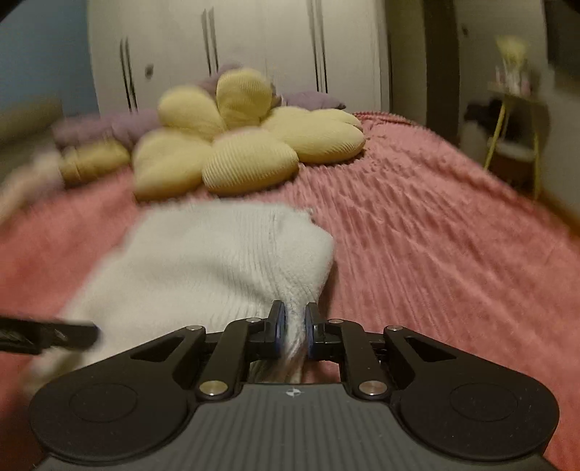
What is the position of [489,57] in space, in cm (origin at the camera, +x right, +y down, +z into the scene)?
(171.5, -163.1, 145.2)

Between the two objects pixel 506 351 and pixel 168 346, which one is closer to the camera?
pixel 168 346

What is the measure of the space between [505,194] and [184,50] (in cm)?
225.8

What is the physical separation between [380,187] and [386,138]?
0.293 m

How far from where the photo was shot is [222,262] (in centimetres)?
17.3

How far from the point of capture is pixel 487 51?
145.4cm

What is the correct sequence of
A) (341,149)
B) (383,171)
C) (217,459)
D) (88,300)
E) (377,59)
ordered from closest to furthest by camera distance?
(217,459) < (88,300) < (383,171) < (341,149) < (377,59)

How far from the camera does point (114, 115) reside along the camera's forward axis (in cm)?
88.2

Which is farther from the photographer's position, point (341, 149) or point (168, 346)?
point (341, 149)

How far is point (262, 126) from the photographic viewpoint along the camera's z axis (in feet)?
2.091

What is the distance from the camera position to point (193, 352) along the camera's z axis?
0.249ft

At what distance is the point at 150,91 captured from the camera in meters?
1.771

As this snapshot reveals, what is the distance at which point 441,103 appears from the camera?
2634 millimetres

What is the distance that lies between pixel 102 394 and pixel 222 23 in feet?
7.428

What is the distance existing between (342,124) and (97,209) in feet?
1.735

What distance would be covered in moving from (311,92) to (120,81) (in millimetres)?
1895

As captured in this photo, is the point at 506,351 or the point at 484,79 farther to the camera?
the point at 484,79

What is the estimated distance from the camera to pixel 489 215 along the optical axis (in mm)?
263

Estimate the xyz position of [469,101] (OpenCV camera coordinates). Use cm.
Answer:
(177.1, -143.9, 201.2)

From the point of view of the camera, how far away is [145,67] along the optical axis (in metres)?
1.647

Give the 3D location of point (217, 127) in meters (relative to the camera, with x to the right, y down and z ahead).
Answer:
(-0.184, -0.284, 0.600)

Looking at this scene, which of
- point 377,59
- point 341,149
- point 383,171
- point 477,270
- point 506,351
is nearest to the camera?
point 506,351

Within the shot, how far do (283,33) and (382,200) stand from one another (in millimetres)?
1922
